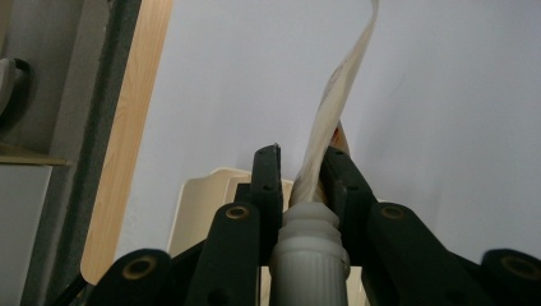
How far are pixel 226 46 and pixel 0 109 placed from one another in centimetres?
150.2

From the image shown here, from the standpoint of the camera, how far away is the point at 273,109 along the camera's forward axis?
0.35 meters

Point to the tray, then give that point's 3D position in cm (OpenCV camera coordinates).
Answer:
(203, 191), at (-7.5, 4.3, 31.0)

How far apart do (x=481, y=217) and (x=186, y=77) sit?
15.57 inches

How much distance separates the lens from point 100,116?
1.22 m

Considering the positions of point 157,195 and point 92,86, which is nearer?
point 157,195

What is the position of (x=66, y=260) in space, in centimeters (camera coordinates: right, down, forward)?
(-90.7, 47.9, 122.2)

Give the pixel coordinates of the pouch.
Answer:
(331, 109)

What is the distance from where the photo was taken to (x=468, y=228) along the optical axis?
277 millimetres

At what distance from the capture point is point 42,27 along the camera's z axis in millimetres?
1368

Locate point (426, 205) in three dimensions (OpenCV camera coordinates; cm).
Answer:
(16.5, 5.6, 29.1)

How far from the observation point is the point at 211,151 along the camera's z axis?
0.38 meters

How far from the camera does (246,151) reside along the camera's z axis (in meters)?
0.36

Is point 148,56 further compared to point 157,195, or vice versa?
point 148,56

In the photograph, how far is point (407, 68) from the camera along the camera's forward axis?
0.31 m

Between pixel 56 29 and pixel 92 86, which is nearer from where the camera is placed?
pixel 92 86

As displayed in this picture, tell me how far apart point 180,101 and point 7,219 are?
3.798ft

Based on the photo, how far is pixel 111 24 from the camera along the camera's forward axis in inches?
48.93

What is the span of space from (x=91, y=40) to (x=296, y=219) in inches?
60.86
